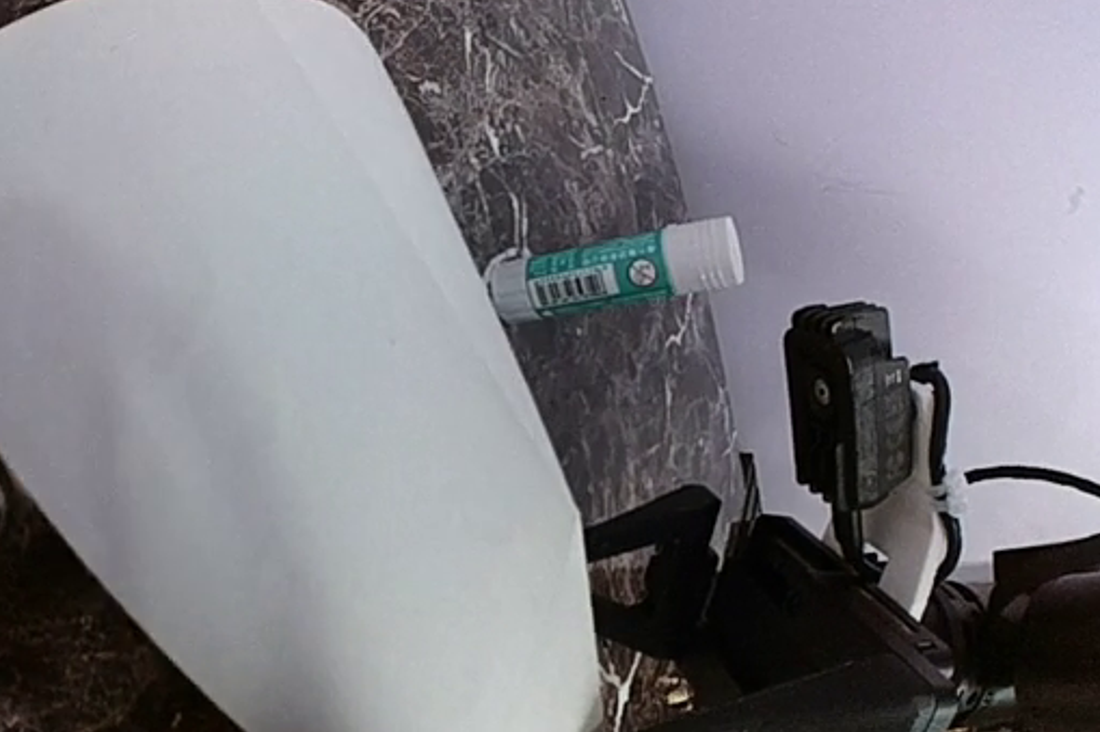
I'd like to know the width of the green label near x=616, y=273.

Approximately 2.1 centimeters.

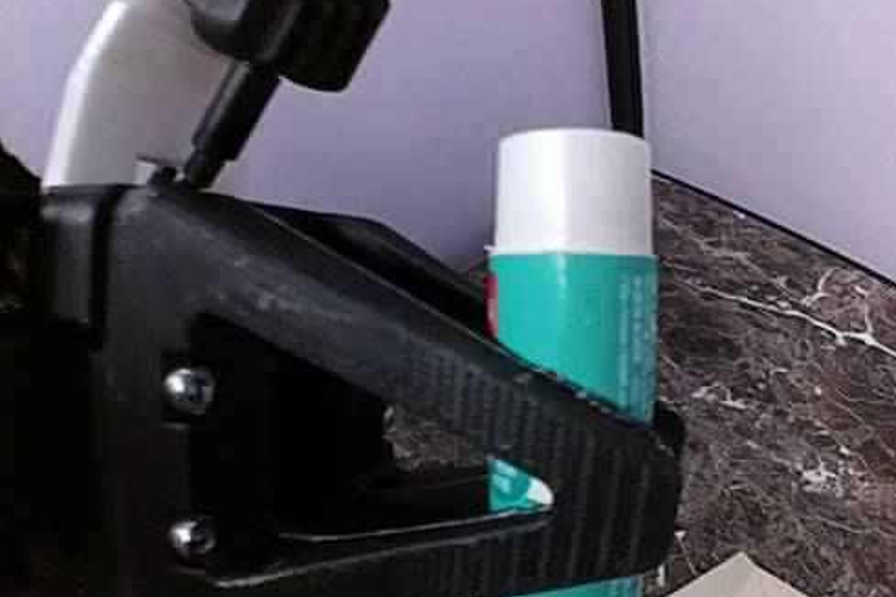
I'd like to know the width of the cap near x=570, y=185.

Approximately 2.0 centimeters.

